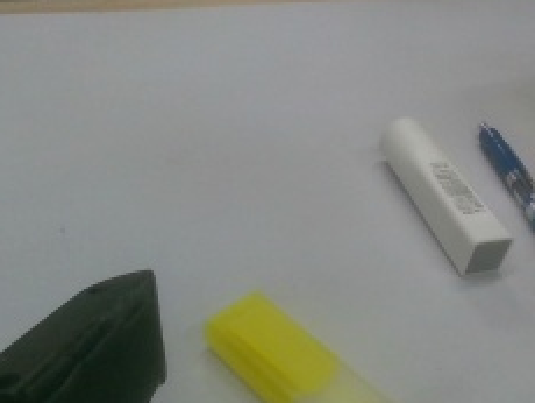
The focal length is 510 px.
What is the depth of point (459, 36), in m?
0.42
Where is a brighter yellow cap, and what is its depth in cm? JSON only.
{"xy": [259, 341], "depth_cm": 15.2}
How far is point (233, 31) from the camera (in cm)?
36.6
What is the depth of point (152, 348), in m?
0.08
